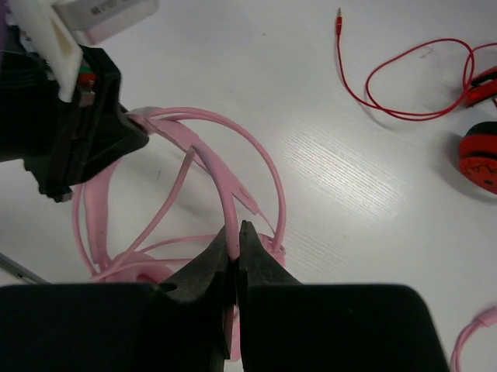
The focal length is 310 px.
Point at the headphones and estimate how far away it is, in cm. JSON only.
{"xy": [478, 143], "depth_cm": 34.6}
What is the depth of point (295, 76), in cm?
40.0
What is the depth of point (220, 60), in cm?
39.8
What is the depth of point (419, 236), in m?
0.39
